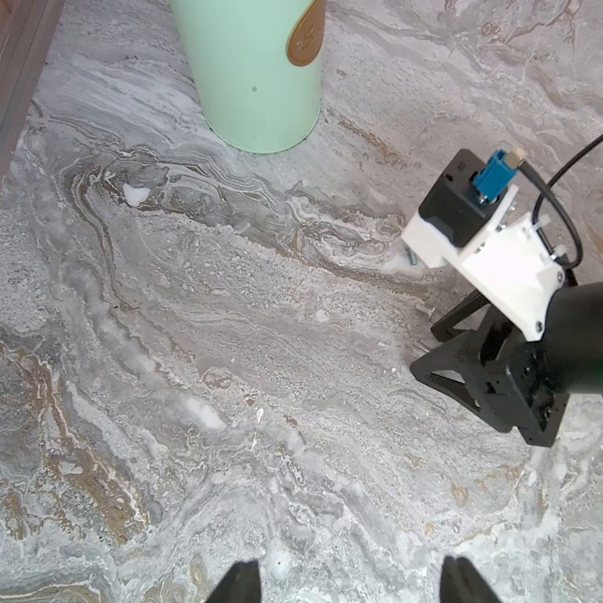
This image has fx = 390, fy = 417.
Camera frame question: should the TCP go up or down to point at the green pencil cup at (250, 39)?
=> To point straight at the green pencil cup at (250, 39), the robot's hand shifts in its camera picture up.
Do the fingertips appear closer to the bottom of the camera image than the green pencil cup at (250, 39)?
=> Yes.
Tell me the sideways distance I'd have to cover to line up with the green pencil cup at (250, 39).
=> Measured sideways from the fingers, the position of the green pencil cup at (250, 39) is 6.3cm left.
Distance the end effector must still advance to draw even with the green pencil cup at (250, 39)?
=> The forward distance from the fingertips along the approach axis to the green pencil cup at (250, 39) is 24.0cm.
